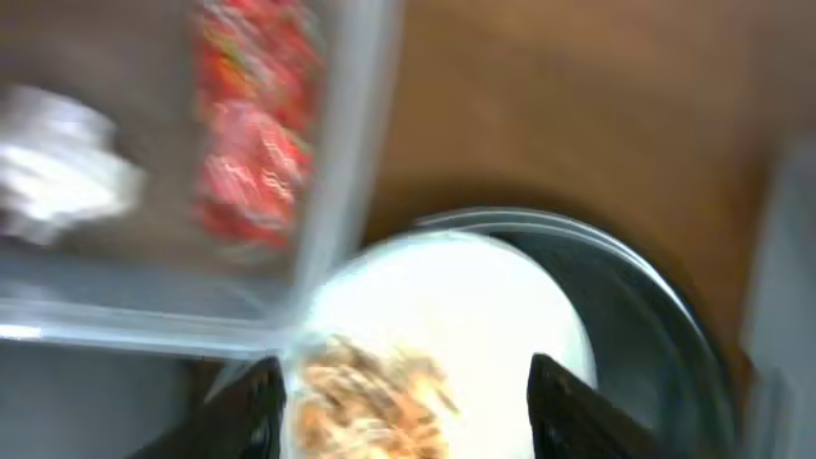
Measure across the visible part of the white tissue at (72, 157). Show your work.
Physical size ≈ 6.5 cm
Endpoints: (72, 100), (72, 226)
Size in the image = 226 - 100 = 126 px
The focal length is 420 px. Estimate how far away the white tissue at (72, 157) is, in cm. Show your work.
Distance from the camera = focal length * physical size / size in the image = 420 * 6.5 / 126 = 21.7 cm
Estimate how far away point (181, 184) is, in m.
0.222
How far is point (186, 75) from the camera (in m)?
0.221
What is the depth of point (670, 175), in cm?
29.4
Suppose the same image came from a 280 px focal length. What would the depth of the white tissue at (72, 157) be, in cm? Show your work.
Distance from the camera = focal length * physical size / size in the image = 280 * 6.5 / 126 = 14.4 cm
